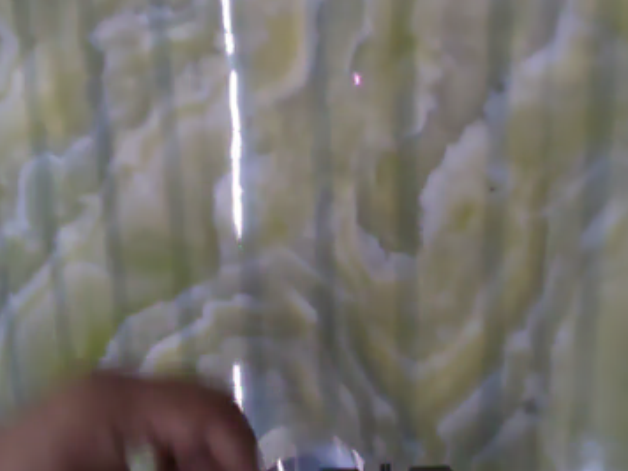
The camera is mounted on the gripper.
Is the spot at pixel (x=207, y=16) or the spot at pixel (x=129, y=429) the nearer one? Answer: spot at pixel (x=129, y=429)
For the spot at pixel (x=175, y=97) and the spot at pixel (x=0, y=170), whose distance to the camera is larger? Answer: spot at pixel (x=0, y=170)
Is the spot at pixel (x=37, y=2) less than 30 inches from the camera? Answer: Yes.
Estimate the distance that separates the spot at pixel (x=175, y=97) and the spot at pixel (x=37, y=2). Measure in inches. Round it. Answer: 3
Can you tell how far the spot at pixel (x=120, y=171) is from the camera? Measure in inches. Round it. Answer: 16
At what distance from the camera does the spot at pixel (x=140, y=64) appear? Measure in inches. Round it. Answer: 15
